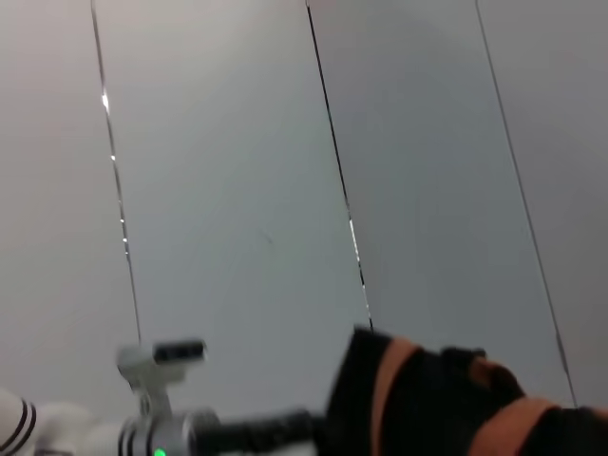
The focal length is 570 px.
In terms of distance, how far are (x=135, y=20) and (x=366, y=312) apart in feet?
2.19

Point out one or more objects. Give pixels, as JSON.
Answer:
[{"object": "bag", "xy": [427, 409]}]

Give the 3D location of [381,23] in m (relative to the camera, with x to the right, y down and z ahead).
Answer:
(0.119, -0.346, 0.970)

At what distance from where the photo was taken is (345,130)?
3.593 feet

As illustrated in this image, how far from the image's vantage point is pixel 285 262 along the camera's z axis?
1.03 m

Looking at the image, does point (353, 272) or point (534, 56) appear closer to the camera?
point (534, 56)

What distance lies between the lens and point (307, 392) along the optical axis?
39.24 inches

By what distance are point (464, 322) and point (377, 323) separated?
0.22 m

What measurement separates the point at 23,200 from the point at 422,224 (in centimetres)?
60.4

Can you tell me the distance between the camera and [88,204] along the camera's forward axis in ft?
2.94

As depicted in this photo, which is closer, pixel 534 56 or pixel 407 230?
pixel 534 56

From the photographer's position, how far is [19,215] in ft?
2.77

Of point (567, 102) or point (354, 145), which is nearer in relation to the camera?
point (567, 102)

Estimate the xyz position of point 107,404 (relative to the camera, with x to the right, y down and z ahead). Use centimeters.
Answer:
(-29.3, 25.3, 84.0)

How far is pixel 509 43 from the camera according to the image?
74.7 centimetres

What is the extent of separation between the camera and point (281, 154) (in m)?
1.08

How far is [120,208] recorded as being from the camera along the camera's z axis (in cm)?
91.8

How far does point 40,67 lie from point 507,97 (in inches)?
27.61
